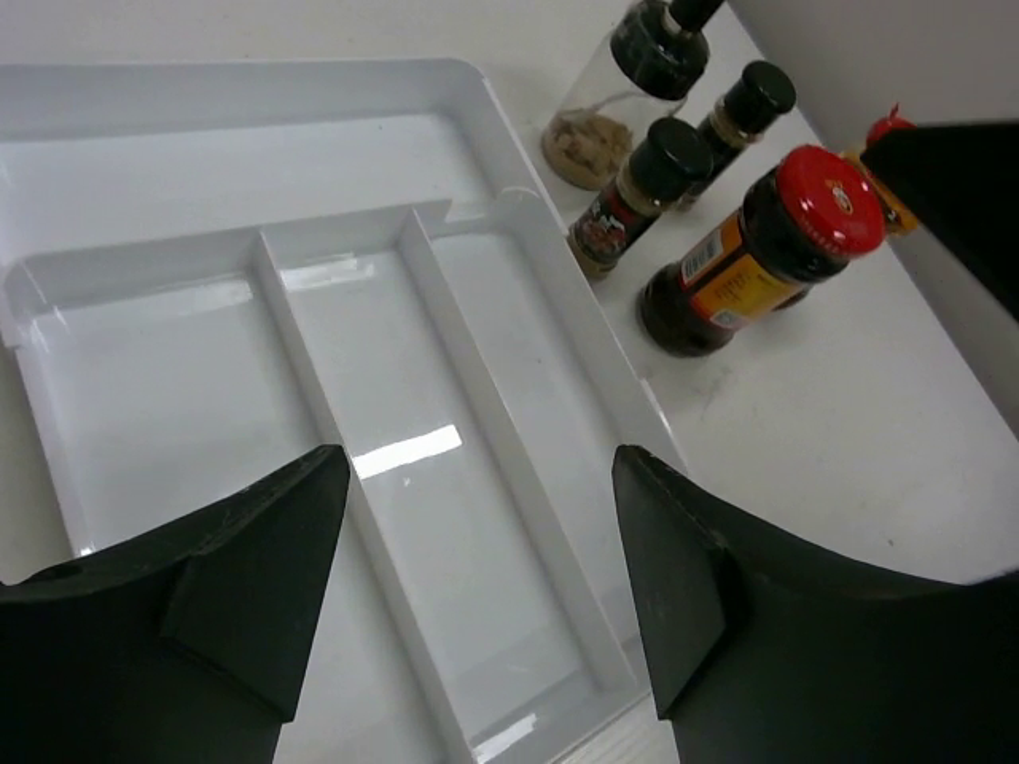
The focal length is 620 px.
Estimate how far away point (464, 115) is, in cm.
40.0
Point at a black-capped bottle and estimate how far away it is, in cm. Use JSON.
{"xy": [671, 159], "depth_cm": 31.9}
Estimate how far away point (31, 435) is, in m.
0.250
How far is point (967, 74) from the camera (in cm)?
54.2
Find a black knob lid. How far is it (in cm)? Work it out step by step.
Location: (761, 96)
Edges: (728, 117), (786, 75)
Size in the image = √((786 - 728)² + (117 - 75)²) = 72 px
True size ≈ 4.4 cm
Distance from the camera = focal length × true size / size in the image = 620 × 4.4 / 72 = 37.9 cm
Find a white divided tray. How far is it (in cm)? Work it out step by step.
Location: (266, 261)
Edges: (37, 419), (653, 408)
Size in the image = √((653 - 37)² + (419 - 408)²) = 616 px
True size ≈ 28.1 cm
Distance from the camera = focal length × true size / size in the image = 620 × 28.1 / 616 = 28.3 cm
